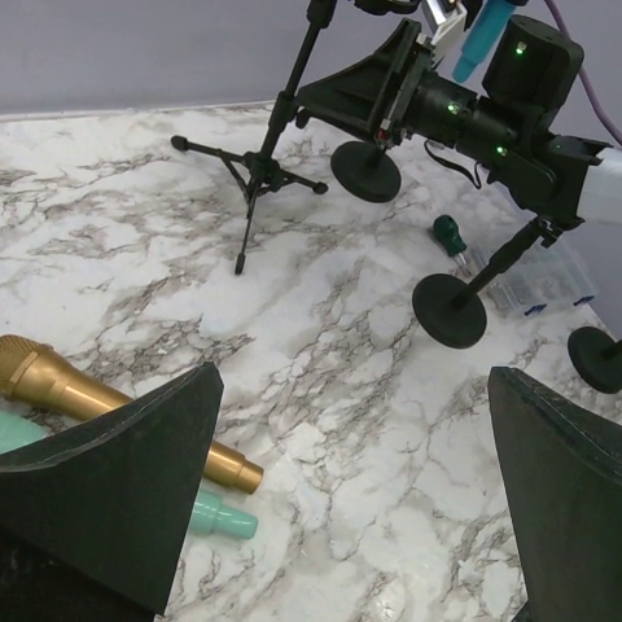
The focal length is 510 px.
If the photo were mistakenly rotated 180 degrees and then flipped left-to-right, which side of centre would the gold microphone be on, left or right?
left
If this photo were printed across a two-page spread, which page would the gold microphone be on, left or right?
left
